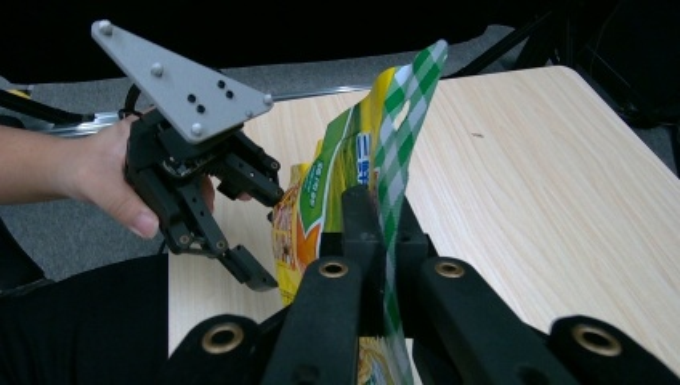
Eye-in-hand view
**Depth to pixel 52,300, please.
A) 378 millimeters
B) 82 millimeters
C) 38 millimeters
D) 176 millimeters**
A

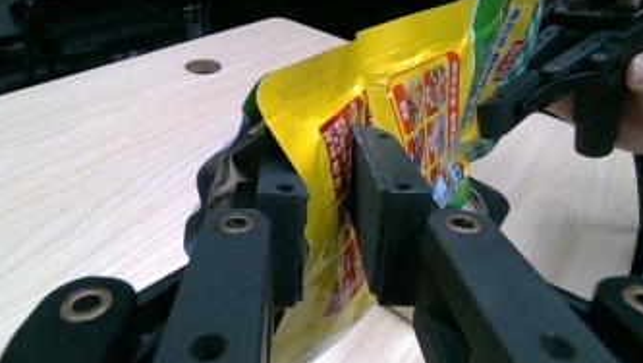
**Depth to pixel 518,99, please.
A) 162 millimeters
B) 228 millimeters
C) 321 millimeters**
B

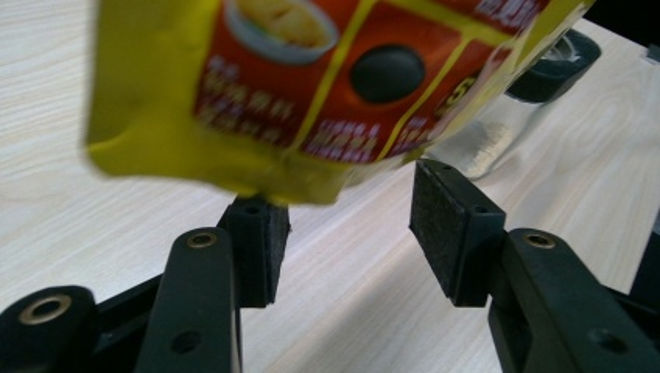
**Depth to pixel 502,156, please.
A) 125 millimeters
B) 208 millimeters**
B

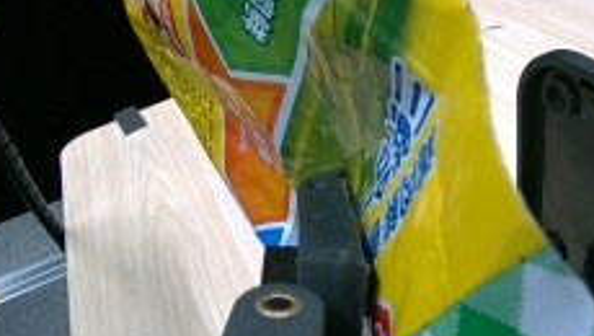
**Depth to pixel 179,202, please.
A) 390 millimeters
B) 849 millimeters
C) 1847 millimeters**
A

